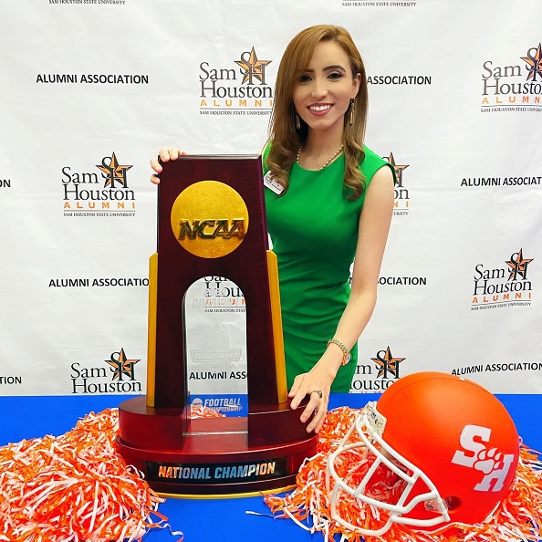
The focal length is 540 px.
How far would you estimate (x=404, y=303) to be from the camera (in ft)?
8.17

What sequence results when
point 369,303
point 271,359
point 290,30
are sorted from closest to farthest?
point 271,359, point 369,303, point 290,30

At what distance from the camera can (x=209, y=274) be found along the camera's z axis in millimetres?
1001

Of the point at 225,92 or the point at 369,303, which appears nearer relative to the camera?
the point at 369,303

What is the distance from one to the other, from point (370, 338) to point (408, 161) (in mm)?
827

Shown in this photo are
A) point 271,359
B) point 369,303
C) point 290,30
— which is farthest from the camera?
point 290,30

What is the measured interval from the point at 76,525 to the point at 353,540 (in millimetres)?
434

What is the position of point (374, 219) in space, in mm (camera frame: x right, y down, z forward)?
(255, -127, 1317)

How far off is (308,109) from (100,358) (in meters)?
1.67

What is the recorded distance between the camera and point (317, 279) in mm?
1528

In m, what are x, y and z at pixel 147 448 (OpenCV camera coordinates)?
(-0.23, 0.32, 0.98)

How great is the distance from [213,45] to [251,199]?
1.57m

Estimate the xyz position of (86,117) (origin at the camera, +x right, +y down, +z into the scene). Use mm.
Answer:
(-802, -667, 2324)

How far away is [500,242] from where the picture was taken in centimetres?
248

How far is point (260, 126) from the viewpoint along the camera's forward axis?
236 centimetres

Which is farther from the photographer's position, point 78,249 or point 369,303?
point 78,249

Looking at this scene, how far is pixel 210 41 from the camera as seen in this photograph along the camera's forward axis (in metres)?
2.29

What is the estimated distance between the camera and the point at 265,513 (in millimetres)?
916

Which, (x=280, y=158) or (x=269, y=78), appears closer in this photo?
(x=280, y=158)

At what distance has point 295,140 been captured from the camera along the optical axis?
145 cm

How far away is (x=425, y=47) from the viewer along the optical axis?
7.62ft

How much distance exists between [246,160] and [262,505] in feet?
2.01

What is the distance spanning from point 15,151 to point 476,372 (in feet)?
7.65
